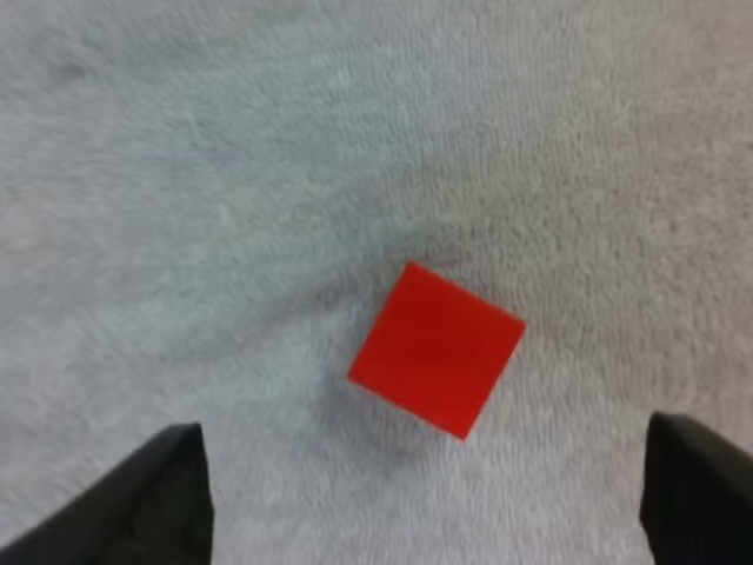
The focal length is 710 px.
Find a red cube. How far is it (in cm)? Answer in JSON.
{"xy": [435, 353], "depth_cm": 20.4}
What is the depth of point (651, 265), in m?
0.239
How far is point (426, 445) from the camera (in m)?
0.242
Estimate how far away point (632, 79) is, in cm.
24.2
